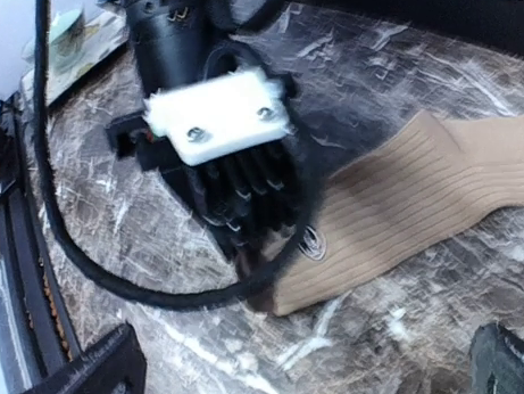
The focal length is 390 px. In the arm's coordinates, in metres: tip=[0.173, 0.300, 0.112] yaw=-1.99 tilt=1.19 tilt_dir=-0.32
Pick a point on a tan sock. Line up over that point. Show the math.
Tan sock: at (429, 185)
Going straight down, the gripper lands at: (360, 391)
Offset right in the picture: about 0.053 m
Offset up in the picture: about 0.121 m
Picture right, in the arm's axes = (cos(yaw), sin(yaw)) = (cos(-1.99), sin(-1.99)) = (-0.407, -0.913)
Picture up, in the arm's axes = (-sin(yaw), cos(yaw)) = (0.913, -0.407)
Move = offset right * picture right + offset up * picture up = 0.053 * (-0.407, -0.913) + 0.121 * (0.913, -0.407) = (0.089, -0.098) m
Goal = tip + move = (0.173, 0.300) + (0.089, -0.098) = (0.262, 0.202) m
Distance to move = sqrt(0.089^2 + (-0.098)^2) = 0.132 m
Lined up already (within 0.02 m)? 0.132 >= 0.02, so no
